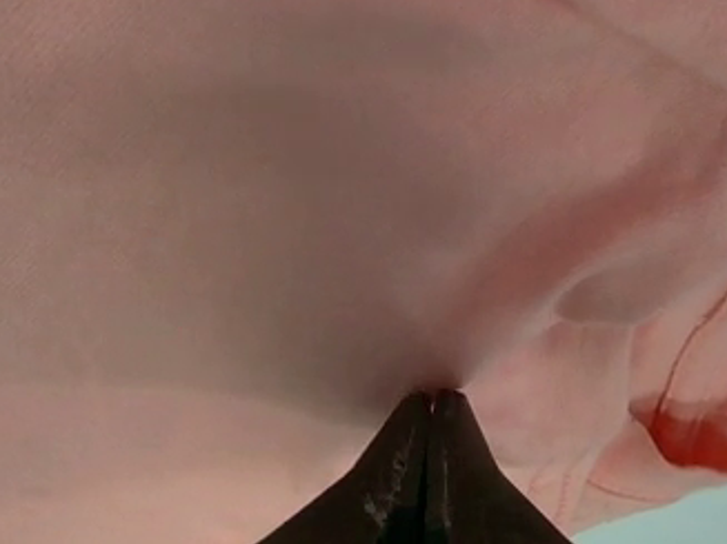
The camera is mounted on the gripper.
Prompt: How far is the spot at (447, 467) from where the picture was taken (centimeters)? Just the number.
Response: 10.7

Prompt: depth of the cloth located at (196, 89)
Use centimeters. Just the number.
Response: 10.4

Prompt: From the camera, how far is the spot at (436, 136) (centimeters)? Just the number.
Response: 11.2

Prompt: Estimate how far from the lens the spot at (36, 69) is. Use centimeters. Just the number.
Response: 9.8

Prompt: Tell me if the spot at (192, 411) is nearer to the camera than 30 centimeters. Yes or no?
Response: yes

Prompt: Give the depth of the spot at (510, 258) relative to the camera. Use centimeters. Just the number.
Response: 13.1

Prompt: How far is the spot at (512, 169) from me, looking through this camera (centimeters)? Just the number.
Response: 11.8

